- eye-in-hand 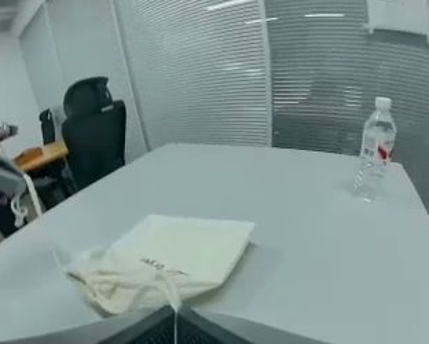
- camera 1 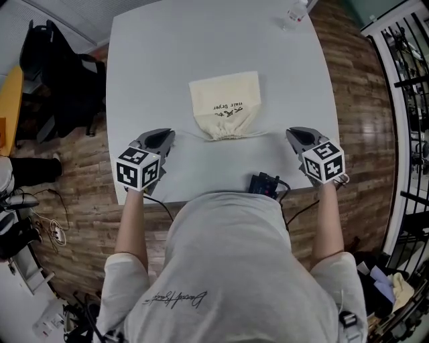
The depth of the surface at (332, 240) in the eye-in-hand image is 35.8 cm.
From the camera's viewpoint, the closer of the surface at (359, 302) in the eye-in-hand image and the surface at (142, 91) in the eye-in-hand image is the surface at (359, 302) in the eye-in-hand image.
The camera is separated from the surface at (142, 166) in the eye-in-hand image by 81.4 cm.
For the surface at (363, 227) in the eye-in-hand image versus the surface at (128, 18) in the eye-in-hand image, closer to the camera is the surface at (363, 227) in the eye-in-hand image.
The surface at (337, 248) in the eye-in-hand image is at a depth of 33.7 cm.
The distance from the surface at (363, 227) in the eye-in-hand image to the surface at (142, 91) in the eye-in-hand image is 176.9 cm.
